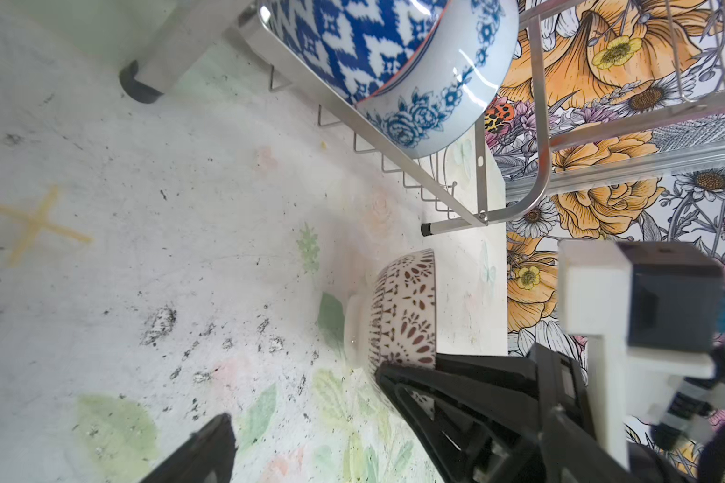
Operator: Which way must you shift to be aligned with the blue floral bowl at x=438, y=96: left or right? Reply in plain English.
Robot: Relative to the end effector, the blue floral bowl at x=438, y=96 falls on the right.
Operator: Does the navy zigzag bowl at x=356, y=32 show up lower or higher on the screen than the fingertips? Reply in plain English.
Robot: The navy zigzag bowl at x=356, y=32 is higher in the photo.
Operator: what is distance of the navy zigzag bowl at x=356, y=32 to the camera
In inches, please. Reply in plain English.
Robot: The navy zigzag bowl at x=356, y=32 sits 5.1 in from the camera.
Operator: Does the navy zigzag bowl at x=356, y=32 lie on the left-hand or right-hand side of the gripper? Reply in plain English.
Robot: Relative to the end effector, the navy zigzag bowl at x=356, y=32 falls on the left.
